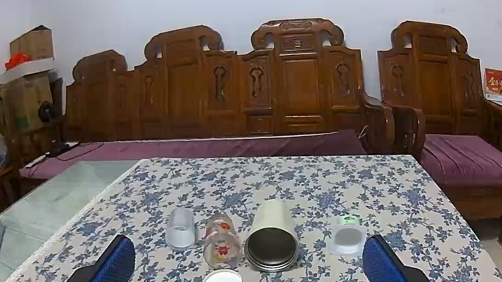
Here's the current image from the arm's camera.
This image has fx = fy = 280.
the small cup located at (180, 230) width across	2 inches
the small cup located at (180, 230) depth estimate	21 inches
